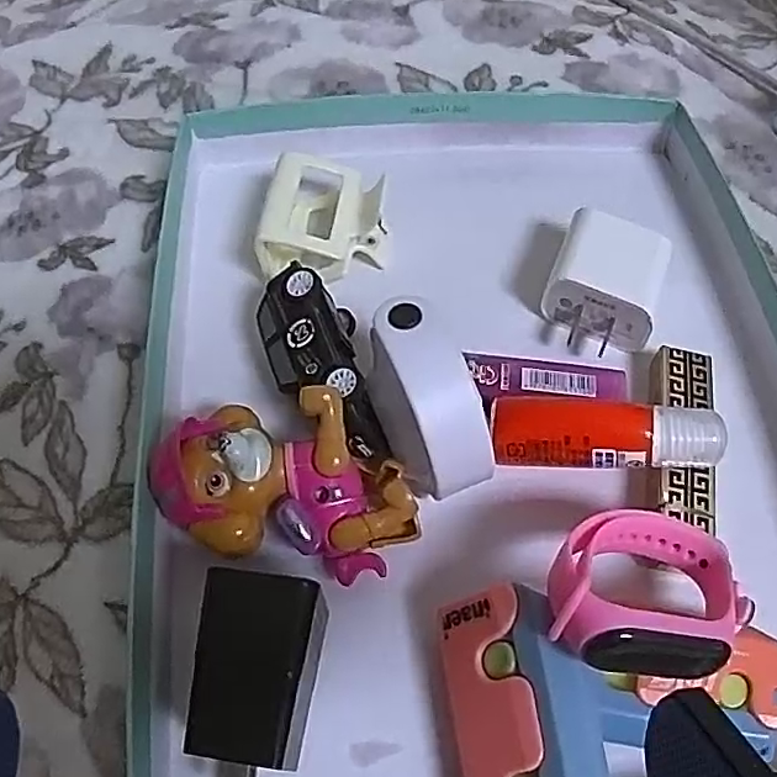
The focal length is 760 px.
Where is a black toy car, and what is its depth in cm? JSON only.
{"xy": [310, 331], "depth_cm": 24.4}
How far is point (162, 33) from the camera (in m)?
0.39
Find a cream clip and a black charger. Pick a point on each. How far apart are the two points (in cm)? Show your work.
Cream clip: at (313, 210), depth ≈ 27.8 cm
Black charger: at (254, 666), depth ≈ 18.8 cm
Offset across the image ≈ 14.9 cm
Depth offset = 27.8 − 18.8 = 9.0 cm
Total distance = √(offset across the image² + depth offset²) = √(14.9² + 9.0²) = 17.4 cm
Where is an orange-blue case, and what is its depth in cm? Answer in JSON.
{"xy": [511, 722], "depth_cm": 18.9}
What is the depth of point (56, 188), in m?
0.34
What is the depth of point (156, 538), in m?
0.23
